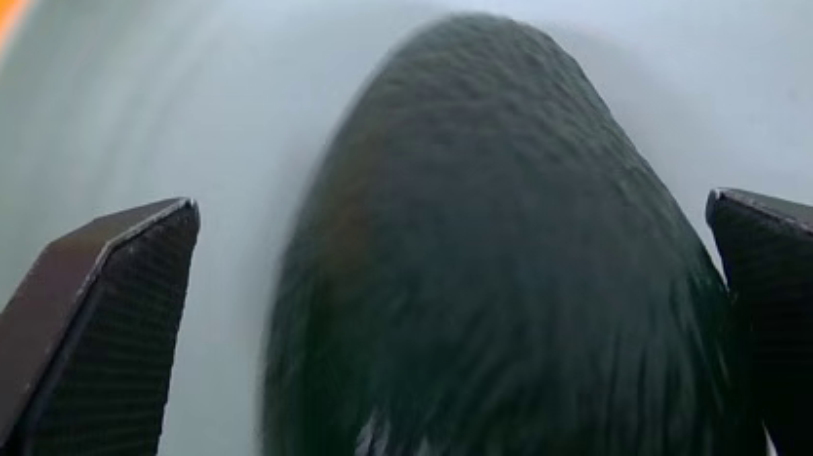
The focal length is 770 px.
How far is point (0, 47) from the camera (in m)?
0.127
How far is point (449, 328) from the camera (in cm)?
7.7
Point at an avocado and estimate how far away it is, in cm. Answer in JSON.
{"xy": [515, 353], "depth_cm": 7.5}
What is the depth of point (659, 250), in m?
0.086
